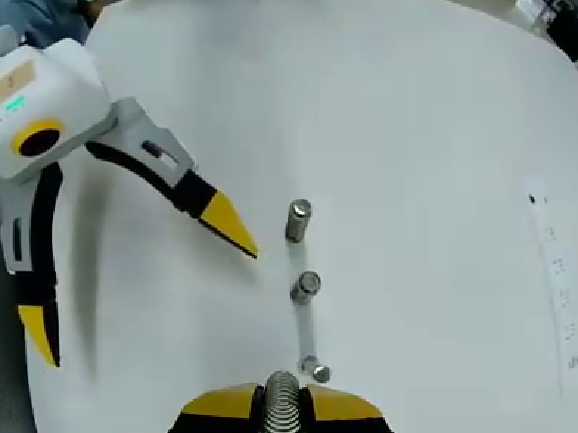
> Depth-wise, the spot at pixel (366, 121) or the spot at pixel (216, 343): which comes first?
The spot at pixel (216, 343).
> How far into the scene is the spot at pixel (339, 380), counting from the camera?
22.0 cm.
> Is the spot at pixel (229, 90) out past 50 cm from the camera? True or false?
False.
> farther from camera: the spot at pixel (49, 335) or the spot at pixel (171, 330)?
The spot at pixel (171, 330).
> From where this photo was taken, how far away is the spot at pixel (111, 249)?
24.5 cm.
